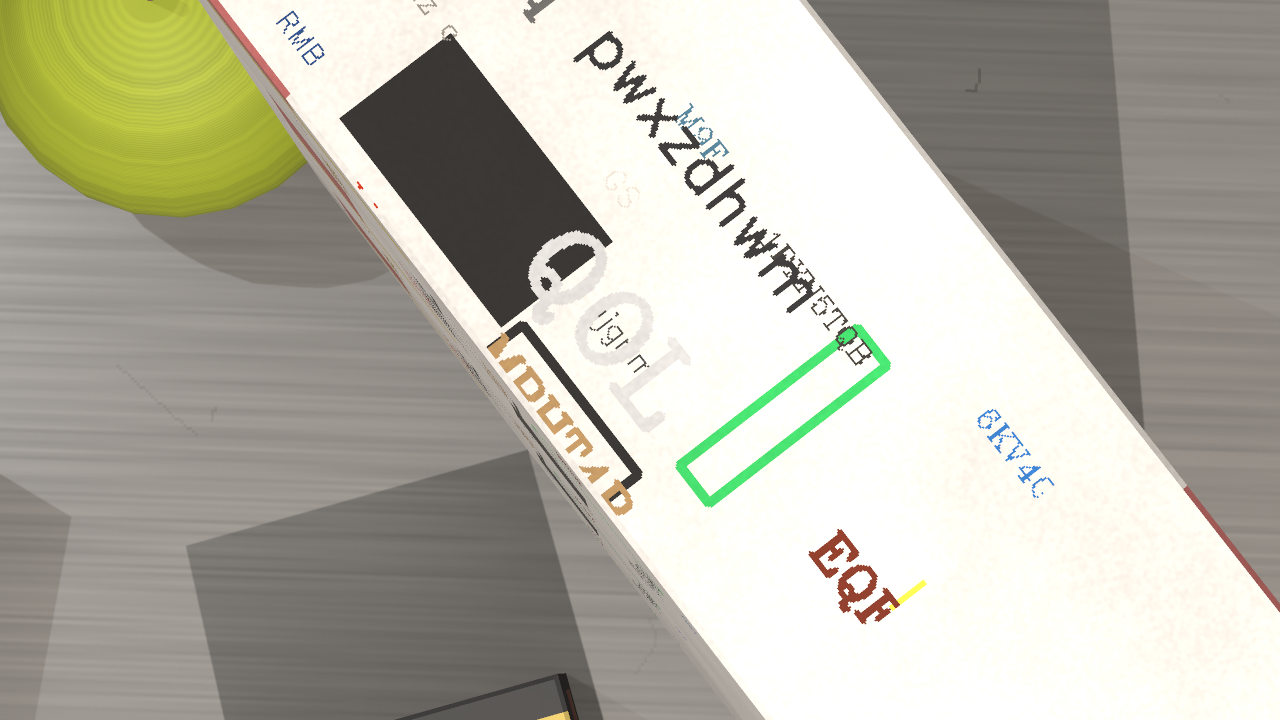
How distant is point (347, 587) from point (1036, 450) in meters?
0.30

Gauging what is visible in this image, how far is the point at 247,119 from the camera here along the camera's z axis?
70.3 cm

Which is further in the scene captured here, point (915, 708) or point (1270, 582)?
point (1270, 582)

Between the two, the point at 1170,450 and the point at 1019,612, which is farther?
the point at 1170,450

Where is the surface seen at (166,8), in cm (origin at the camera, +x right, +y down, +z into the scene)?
(-8.4, -6.2, 69.5)

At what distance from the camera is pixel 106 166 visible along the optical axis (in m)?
0.71

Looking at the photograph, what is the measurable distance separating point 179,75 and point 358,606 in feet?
0.38

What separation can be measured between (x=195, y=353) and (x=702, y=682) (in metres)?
0.12

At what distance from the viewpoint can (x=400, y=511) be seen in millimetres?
753

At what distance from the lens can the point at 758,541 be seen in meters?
0.47

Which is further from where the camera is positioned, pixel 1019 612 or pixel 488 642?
pixel 488 642

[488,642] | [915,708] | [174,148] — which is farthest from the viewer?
[488,642]

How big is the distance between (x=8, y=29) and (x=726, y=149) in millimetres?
268

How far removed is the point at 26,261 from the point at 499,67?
304mm

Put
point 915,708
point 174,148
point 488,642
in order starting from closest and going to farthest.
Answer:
point 915,708
point 174,148
point 488,642

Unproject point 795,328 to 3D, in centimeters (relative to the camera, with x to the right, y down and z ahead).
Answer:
(1.9, -0.4, 46.9)

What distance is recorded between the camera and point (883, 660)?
0.47 metres

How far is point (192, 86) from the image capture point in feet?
2.29

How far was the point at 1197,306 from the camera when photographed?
0.76 meters

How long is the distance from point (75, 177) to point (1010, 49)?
182 mm

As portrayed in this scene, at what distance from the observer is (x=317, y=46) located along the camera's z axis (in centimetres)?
47.1

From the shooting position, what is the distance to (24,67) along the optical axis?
0.70 m

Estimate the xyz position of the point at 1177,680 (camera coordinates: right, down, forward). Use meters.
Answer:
(0.064, 0.038, 0.465)
